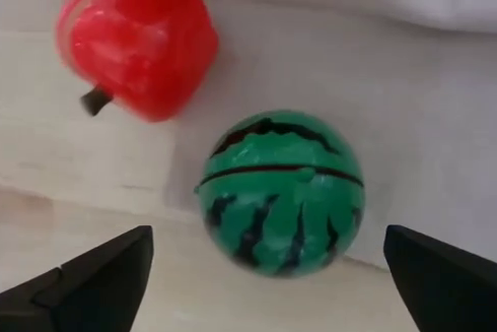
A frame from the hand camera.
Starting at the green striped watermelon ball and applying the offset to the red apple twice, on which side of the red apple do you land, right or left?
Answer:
left
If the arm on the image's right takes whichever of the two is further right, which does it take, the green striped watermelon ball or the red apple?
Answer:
the green striped watermelon ball
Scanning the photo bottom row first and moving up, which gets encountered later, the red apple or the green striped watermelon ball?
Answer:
the red apple
